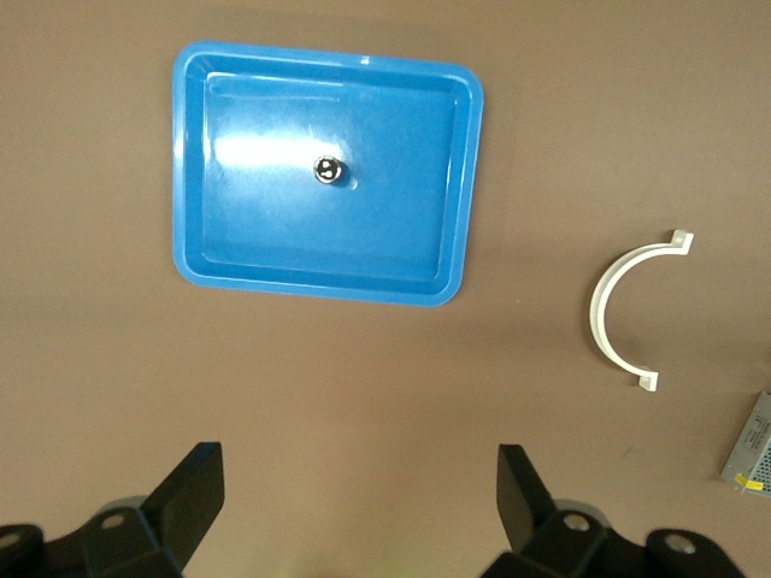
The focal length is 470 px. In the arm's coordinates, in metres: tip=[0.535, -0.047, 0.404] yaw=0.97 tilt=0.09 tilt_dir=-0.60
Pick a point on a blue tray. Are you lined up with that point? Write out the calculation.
Blue tray: at (263, 223)
Spot straight below the gripper: (380, 289)
Offset right in the image ≈ -0.137 m
Offset up in the image ≈ 0.080 m
Image right, in the arm's axes = (cos(yaw), sin(yaw)) = (cos(0.97), sin(0.97)) = (0.565, 0.825)
Image up, in the arm's axes = (-sin(yaw), cos(yaw)) = (-0.825, 0.565)
Move = offset right · image right + offset up · image up = -0.137 · (0.565, 0.825) + 0.080 · (-0.825, 0.565) = (-0.143, -0.068) m
New position = tip + move = (0.535, -0.047) + (-0.143, -0.068) = (0.392, -0.115) m
Length of the move = √((-0.143)² + (-0.068)²) = 0.158 m
Lined up (within 0.02 m)? 0.158 ≥ 0.02, so no
